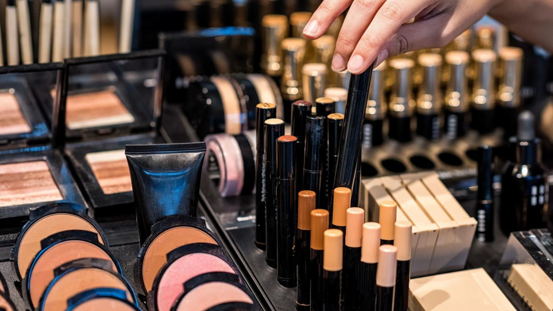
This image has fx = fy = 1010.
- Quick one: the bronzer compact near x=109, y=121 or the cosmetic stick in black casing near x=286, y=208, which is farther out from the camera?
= bronzer compact
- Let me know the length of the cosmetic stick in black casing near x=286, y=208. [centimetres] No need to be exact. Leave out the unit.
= 10
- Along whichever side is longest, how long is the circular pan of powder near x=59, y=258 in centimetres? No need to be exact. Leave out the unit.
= 6
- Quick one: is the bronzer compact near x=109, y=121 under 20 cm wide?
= Yes
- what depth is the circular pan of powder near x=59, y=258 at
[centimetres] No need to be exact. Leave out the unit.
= 64
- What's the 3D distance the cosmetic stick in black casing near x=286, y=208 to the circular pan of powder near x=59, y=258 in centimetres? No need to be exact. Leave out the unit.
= 15
